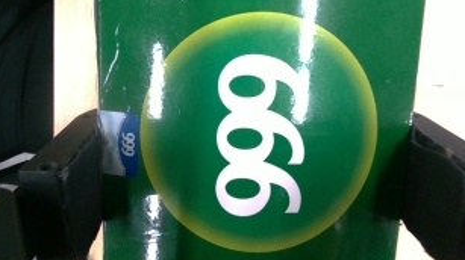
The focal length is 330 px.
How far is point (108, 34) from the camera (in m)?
0.07
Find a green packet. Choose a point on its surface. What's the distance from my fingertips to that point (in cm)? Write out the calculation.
Where the fingertips would meet: pixel (245, 124), depth ≈ 11.2 cm
Green packet: pixel (258, 30), depth ≈ 7.0 cm
Ahead = object depth - fingertip depth = 7.0 - 11.2 = -4.2 cm
Right of the fingertips ≈ -0.1 cm
Down from the fingertips ≈ -2.2 cm
Straight-line distance = sqrt(ahead^2 + right^2 + down^2) = sqrt((-4.2)^2 + (-0.1)^2 + (-2.2)^2) = 4.7 cm
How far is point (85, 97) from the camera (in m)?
0.31
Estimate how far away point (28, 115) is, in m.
0.39
